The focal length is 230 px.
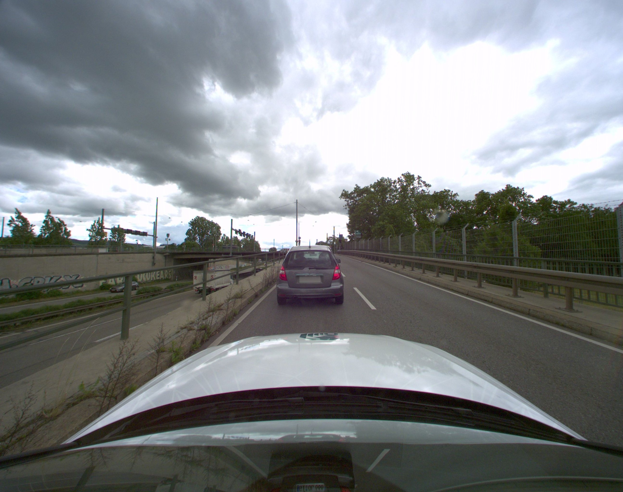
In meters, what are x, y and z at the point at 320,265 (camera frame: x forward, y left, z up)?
(5.92, -0.11, -0.53)

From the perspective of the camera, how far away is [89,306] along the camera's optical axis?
20.0 m

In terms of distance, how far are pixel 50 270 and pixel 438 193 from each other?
71693 millimetres

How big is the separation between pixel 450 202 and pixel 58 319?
214 feet

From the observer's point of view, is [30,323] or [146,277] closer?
[30,323]

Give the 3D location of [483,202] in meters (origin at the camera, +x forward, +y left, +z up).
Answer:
(57.99, -41.62, 10.35)

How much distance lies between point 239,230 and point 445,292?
2283 inches

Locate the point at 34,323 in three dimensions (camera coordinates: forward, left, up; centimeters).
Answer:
(1612, 1949, -536)

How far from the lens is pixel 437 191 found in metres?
58.9

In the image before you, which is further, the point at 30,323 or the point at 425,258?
the point at 30,323

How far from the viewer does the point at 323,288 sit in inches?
226

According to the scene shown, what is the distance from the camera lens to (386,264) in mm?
16770

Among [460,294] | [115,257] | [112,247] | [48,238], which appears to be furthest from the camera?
[112,247]

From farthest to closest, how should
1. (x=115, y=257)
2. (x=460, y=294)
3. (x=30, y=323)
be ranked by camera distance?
(x=115, y=257) > (x=30, y=323) > (x=460, y=294)

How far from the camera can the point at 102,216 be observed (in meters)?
57.1

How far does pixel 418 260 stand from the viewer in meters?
11.9

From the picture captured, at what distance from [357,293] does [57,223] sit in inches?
2380

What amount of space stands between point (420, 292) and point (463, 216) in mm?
53625

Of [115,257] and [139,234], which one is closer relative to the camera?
[115,257]

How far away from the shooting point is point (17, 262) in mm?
26830

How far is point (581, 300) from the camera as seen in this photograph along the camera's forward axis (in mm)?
5449

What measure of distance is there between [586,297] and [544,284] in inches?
34.5

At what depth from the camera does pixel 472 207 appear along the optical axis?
215 ft
